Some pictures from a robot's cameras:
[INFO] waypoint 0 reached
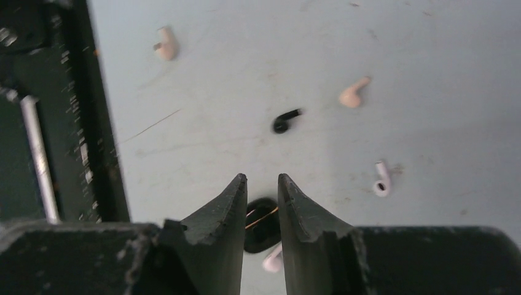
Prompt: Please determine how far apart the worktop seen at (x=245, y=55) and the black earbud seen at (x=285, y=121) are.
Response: About 2.8 inches.

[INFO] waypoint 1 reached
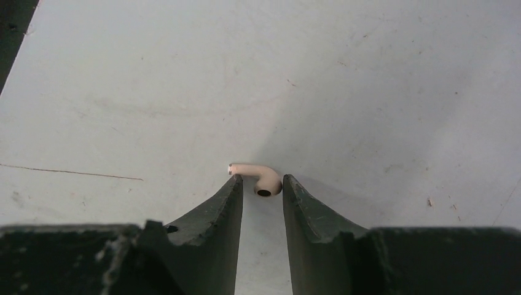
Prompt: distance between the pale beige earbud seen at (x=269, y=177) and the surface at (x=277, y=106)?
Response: About 1.6 inches.

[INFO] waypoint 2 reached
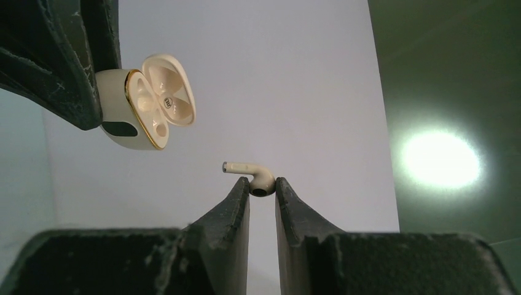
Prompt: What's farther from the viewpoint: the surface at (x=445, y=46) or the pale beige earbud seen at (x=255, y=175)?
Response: The surface at (x=445, y=46).

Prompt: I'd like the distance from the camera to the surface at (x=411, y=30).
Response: About 48.5 inches.

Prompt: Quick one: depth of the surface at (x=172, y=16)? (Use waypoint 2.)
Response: About 27.8 inches.

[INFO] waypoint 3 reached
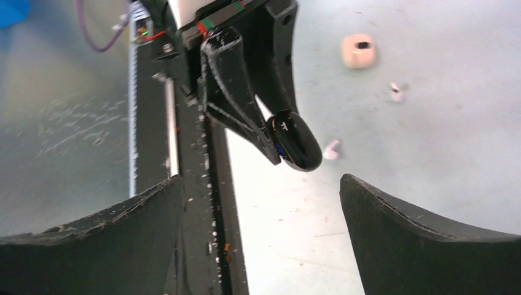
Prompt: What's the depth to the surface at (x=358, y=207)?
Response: About 4.7 inches.

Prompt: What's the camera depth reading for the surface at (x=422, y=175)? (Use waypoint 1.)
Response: About 6.8 inches.

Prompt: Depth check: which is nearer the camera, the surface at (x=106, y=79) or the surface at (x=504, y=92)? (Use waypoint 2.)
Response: The surface at (x=106, y=79).

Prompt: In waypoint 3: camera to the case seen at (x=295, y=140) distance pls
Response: About 7.8 inches.

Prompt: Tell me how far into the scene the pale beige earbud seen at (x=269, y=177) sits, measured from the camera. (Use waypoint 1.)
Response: About 5.9 inches.

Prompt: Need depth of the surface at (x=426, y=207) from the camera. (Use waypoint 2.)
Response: About 47.8 inches.

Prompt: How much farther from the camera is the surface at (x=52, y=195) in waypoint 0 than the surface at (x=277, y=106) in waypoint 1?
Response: 5.2 inches.

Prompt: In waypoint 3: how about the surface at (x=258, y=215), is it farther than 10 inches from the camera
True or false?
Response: True.

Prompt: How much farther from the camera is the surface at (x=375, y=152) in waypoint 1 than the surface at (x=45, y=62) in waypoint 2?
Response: 2.4 inches.

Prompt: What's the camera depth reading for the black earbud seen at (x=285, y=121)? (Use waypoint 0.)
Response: About 9.6 inches.

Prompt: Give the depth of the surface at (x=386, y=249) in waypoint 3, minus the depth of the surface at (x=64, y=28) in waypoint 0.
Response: -6.8 inches.

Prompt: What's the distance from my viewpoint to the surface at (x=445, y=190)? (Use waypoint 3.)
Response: About 12.6 inches.

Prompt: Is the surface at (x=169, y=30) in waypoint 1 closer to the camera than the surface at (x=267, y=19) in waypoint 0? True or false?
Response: True.

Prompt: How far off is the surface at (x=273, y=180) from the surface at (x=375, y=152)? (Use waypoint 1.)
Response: About 2.6 inches.

